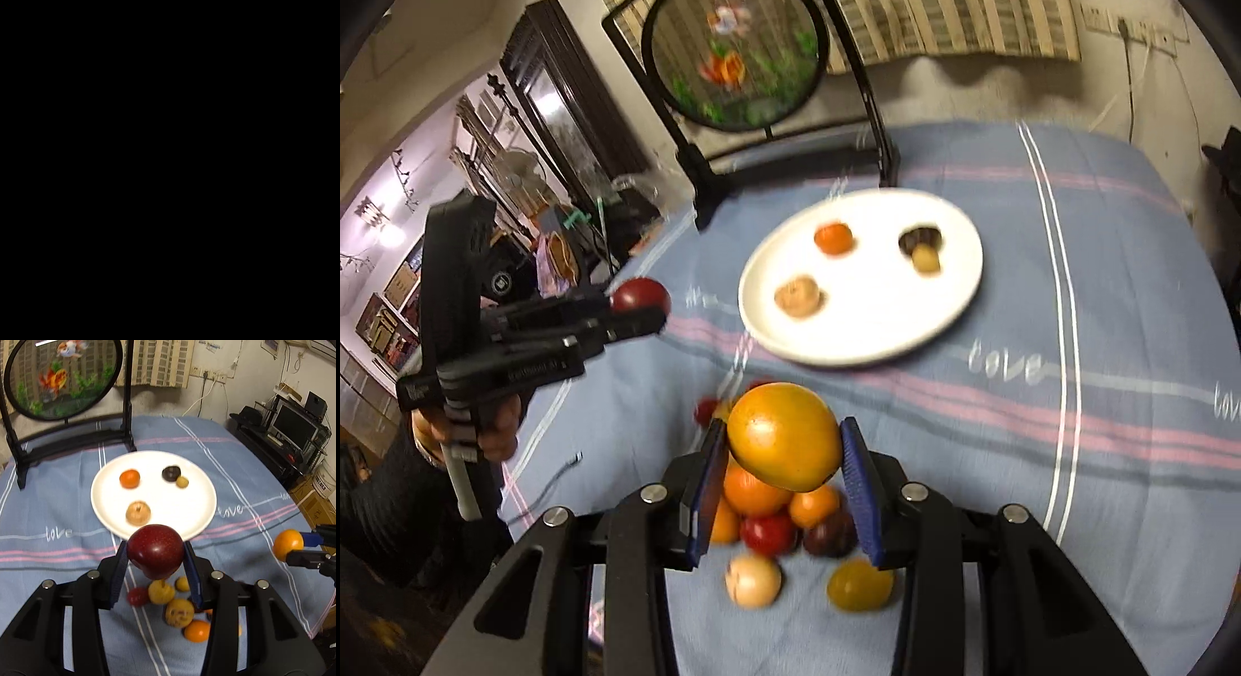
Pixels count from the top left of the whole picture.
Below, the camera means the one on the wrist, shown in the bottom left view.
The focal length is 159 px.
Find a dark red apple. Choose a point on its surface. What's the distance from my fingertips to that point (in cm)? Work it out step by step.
Where the fingertips would meet: at (154, 545), depth ≈ 13.1 cm
Dark red apple: at (156, 551), depth ≈ 9.5 cm
Ahead = object depth - fingertip depth = 9.5 - 13.1 = -3.6 cm
Right of the fingertips ≈ 0.1 cm
Down from the fingertips ≈ -0.5 cm
Straight-line distance = √(ahead² + right² + down²) = √((-3.6)² + 0.1² + (-0.5)²) = 3.6 cm
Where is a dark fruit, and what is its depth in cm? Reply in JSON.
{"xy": [170, 473], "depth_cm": 35.3}
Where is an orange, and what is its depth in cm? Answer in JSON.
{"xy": [287, 548], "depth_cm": 11.1}
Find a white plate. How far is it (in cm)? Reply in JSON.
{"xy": [180, 510], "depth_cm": 31.7}
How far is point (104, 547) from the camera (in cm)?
25.3
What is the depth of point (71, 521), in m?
0.277
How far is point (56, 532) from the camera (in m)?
0.252
